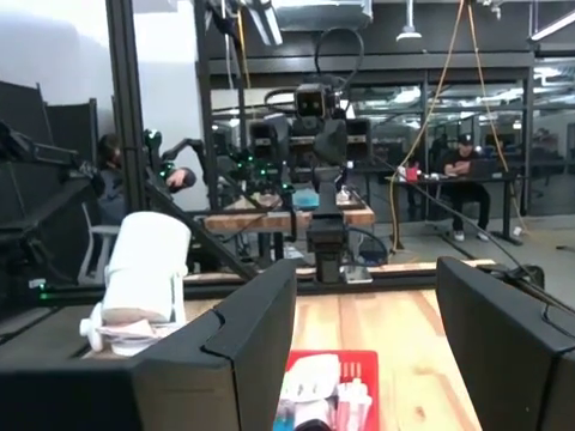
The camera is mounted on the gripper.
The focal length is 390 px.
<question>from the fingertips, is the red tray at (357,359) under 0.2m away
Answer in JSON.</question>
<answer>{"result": false}</answer>
